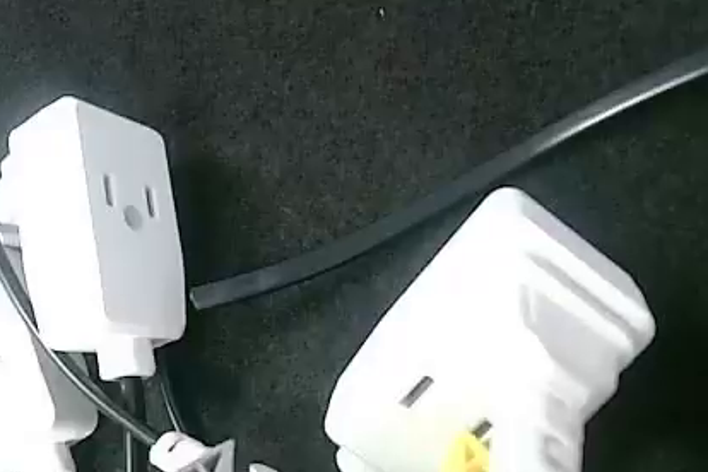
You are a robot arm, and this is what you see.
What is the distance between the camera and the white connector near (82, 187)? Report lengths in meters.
0.149m
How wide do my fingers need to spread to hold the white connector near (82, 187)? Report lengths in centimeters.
3.1cm
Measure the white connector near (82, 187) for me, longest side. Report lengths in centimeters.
5.6cm
